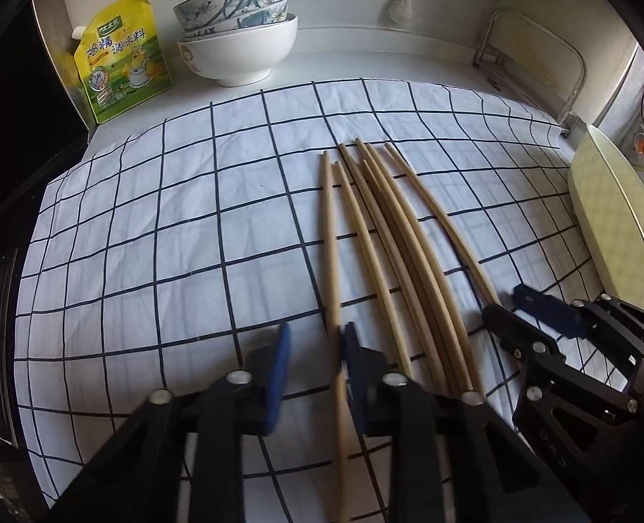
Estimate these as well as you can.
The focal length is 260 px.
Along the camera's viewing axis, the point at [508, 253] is 0.155 m out.
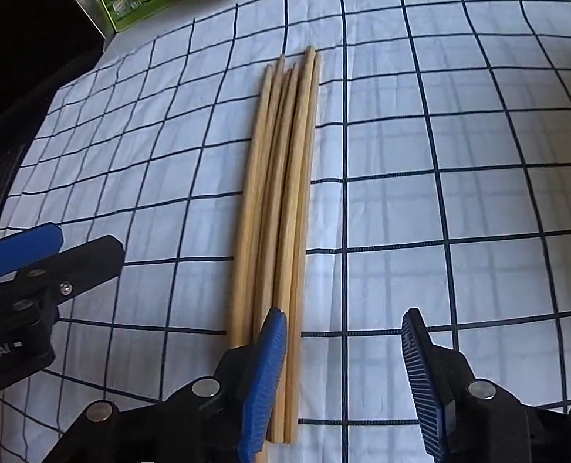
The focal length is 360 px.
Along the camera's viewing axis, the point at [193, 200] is 0.213 m out.
